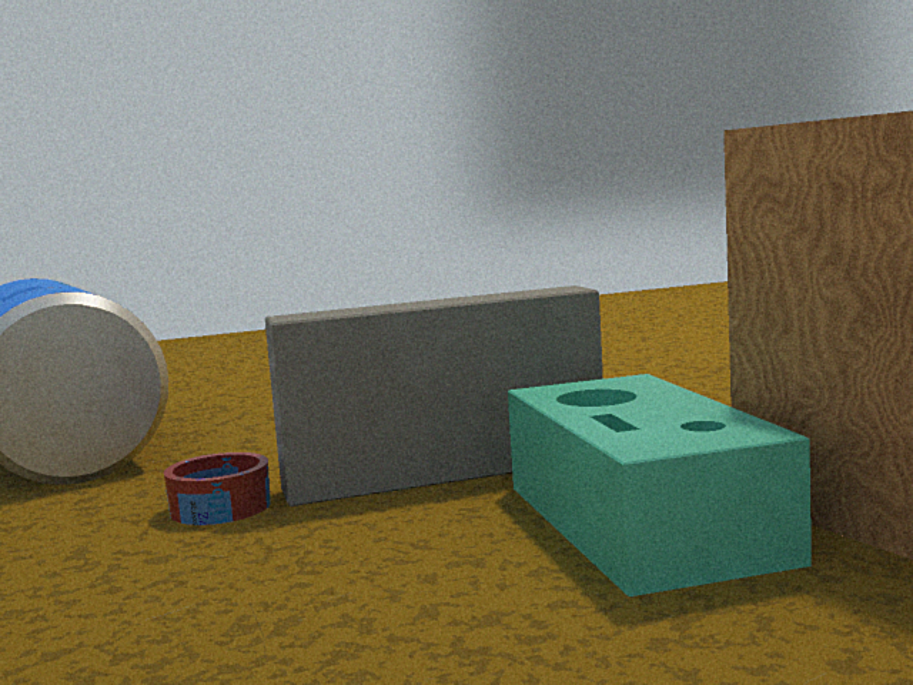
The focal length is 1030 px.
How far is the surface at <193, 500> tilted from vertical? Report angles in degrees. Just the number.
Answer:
2
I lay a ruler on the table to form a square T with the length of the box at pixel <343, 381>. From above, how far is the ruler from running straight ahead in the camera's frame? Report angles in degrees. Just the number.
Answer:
16
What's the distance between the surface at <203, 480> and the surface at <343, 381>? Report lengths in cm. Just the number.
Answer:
6
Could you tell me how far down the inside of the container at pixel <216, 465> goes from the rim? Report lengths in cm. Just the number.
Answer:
1
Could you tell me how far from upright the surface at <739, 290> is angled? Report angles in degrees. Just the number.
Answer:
0
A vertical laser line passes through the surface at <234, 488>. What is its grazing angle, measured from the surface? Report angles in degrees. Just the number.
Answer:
2
